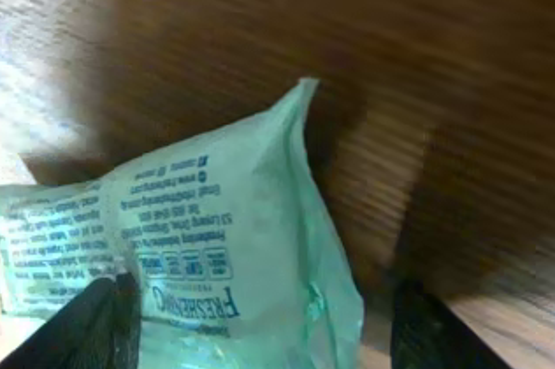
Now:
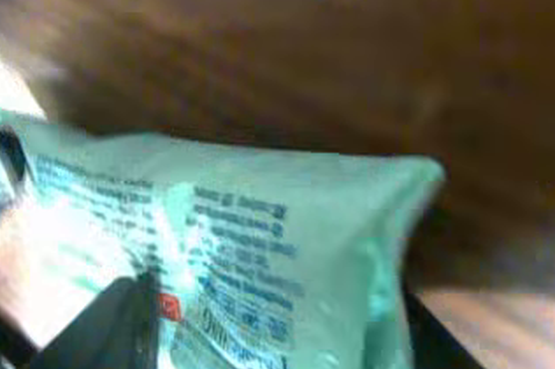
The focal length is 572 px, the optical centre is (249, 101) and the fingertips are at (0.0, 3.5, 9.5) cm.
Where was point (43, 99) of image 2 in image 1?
[37, 174]
